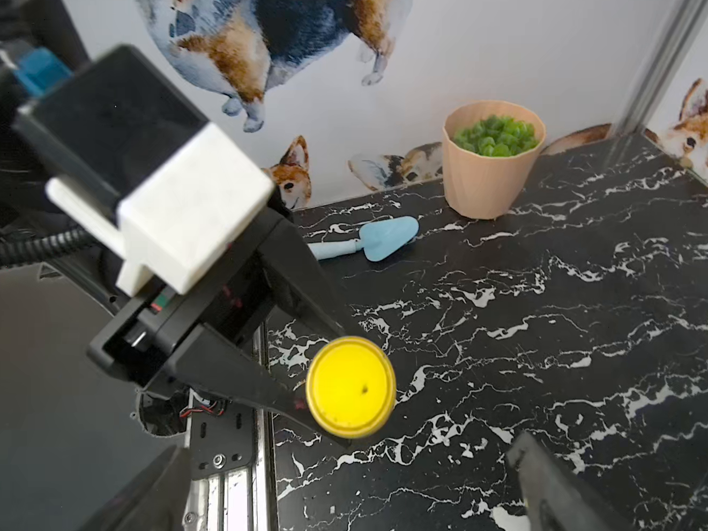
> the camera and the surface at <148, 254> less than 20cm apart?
Yes.
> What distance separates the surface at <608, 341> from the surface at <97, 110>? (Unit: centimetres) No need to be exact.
approx 51cm
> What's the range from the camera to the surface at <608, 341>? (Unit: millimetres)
Approximately 422mm.
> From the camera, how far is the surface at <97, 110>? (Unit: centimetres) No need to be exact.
The camera is 8cm from the surface at <97, 110>.
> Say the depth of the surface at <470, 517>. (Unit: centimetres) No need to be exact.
Somewhere near 34cm.
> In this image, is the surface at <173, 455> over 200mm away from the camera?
No.
